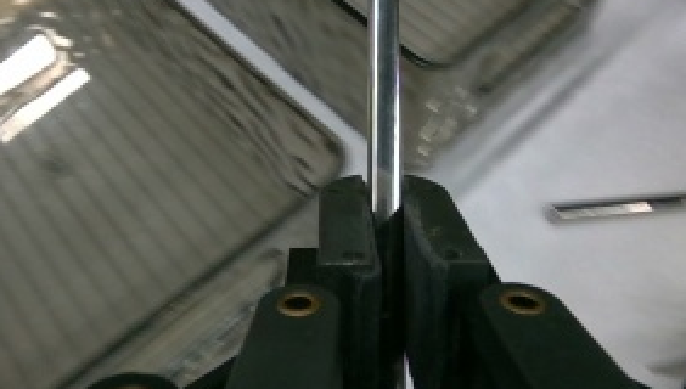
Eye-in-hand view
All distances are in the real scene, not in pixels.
Question: Please give distance of the spot at pixel 636,327 from the spot at pixel 519,30. A rough figure will do. Don't use digits.
Answer: thirteen centimetres

Question: Please give distance of the spot at pixel 297,42 from the spot at pixel 71,300. A rough figure will do. Don't use digits.
Answer: fifteen centimetres

Question: Please give distance of the spot at pixel 580,42 from the spot at pixel 356,241. A rough figure will do. Don't use digits.
Answer: twenty-six centimetres

Question: For this photo, is the spot at pixel 580,42 or the spot at pixel 519,30 closer to the camera?
Answer: the spot at pixel 519,30

Question: How much depth separates the spot at pixel 636,327 from the spot at pixel 69,159? A rough figure will do. Don't use digits.
Answer: four centimetres

Question: Between the spot at pixel 71,300 and the spot at pixel 356,241, which is further from where the shot was taken?
Answer: the spot at pixel 71,300

Question: How far into the scene is the spot at pixel 297,42, counting from the camera? A rough figure will do. Don't use digits.
Answer: twenty-five centimetres

